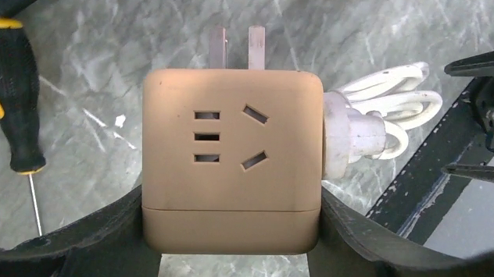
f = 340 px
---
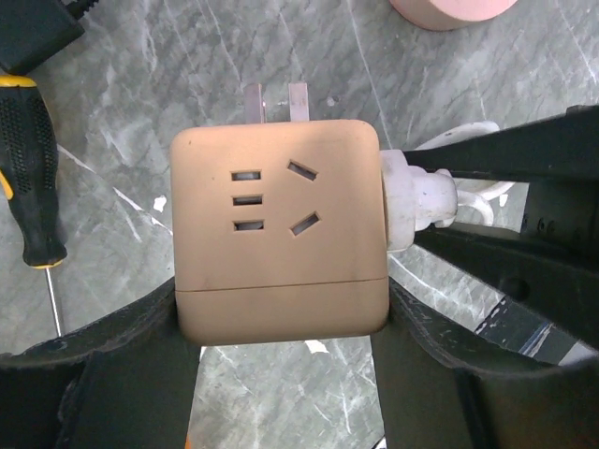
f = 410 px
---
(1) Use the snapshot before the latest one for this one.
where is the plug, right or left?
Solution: right
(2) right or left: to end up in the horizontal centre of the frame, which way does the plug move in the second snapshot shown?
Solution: right
